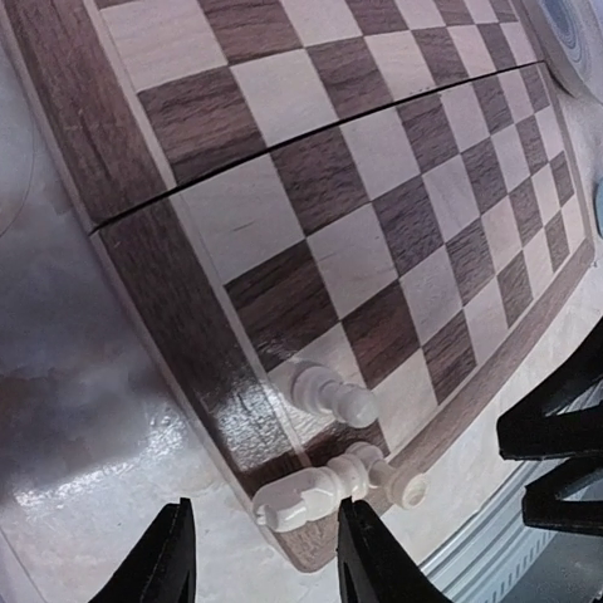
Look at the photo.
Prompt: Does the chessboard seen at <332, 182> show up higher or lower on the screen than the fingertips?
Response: higher

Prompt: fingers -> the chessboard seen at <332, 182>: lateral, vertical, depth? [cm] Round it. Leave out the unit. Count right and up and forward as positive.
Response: [+2, +6, +8]

